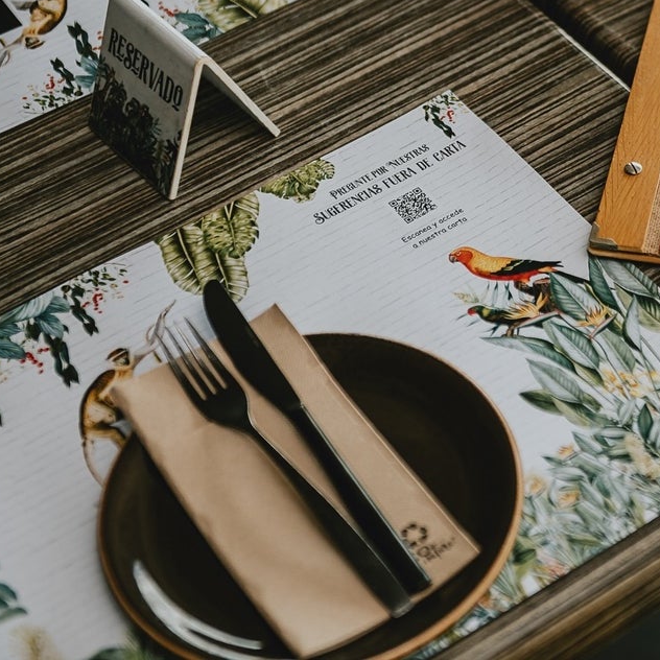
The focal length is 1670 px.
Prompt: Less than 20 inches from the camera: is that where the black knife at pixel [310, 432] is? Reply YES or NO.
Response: NO

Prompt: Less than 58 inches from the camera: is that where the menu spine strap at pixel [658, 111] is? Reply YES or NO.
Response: YES

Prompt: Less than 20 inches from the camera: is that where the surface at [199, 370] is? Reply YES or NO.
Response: NO

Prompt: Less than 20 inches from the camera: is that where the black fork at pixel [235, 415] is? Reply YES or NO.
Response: NO

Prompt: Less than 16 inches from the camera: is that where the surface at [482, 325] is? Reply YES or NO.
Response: NO

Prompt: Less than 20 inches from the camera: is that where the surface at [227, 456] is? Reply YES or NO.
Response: NO

